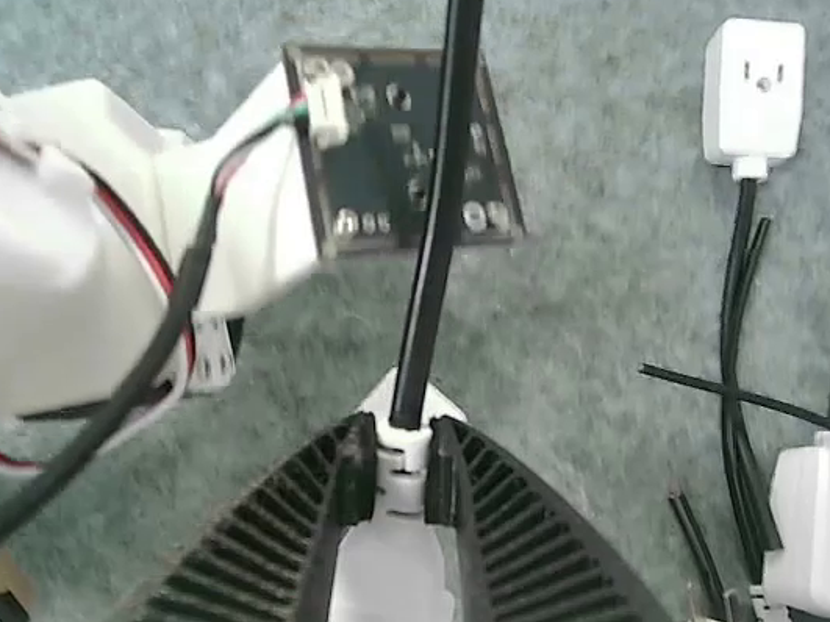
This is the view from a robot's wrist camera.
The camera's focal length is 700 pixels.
(1) How long is it, the plug at pixel (754, 61)?
A) 12.3 cm
B) 5.6 cm
Solution: B)
(2) How far away does the plug at pixel (754, 61) sit from the point where this was shot?
A) 53.9 cm
B) 25.3 cm
Solution: B)
